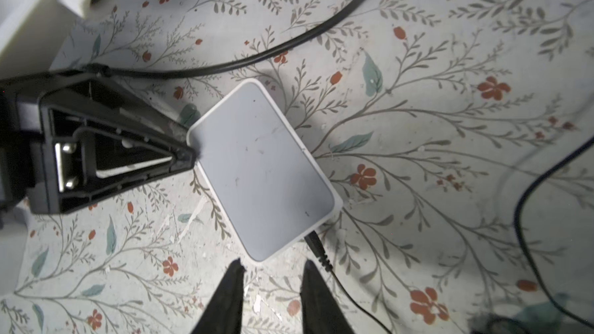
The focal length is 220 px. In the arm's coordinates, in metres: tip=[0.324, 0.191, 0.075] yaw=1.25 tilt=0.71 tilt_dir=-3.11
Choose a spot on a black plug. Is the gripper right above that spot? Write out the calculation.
Black plug: pixel (316, 247)
Spot straight below the gripper: (290, 248)
Offset right in the image: about 0.015 m
Offset up in the image: about 0.000 m
Image right, in the arm's axes = (cos(yaw), sin(yaw)) = (cos(1.25), sin(1.25)) = (0.315, 0.949)
Image up, in the arm's axes = (-sin(yaw), cos(yaw)) = (-0.949, 0.315)
Move = offset right * image right + offset up * image up = 0.015 * (0.315, 0.949) + 0.000 * (-0.949, 0.315) = (0.005, 0.014) m
New position = tip + move = (0.324, 0.191) + (0.005, 0.014) = (0.329, 0.205) m
Distance to move = sqrt(0.005^2 + 0.014^2) = 0.015 m
Lined up (within 0.02 m)? 0.015 < 0.02, so yes
